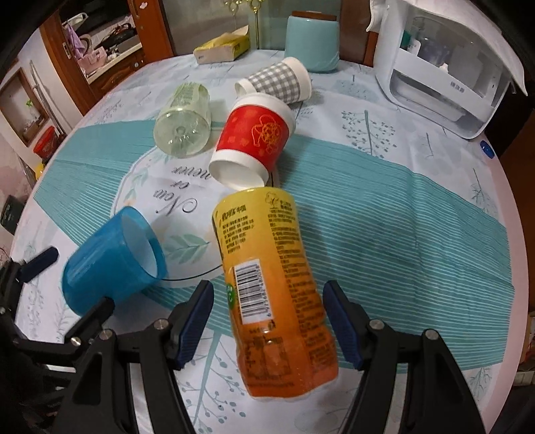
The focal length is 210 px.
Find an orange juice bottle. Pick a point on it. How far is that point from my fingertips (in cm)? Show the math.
Where the fingertips would meet: pixel (270, 286), depth ≈ 12.9 cm
Orange juice bottle: pixel (287, 350), depth ≈ 8.7 cm
Forward = object depth − fingertip depth = 8.7 − 12.9 = -4.2 cm
Right of the fingertips ≈ 0.8 cm
Down from the fingertips ≈ 2.2 cm
Total distance = √(forward² + right² + down²) = √((-4.2)² + 0.8² + 2.2²) = 4.8 cm
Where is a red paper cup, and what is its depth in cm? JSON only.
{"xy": [257, 130], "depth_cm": 15.4}
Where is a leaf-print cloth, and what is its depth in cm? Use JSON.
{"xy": [99, 166], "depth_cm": 23.2}
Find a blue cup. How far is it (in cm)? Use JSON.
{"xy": [121, 259], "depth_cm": 11.1}
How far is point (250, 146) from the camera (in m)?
0.151
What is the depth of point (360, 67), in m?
0.335
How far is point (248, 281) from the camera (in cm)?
10.6
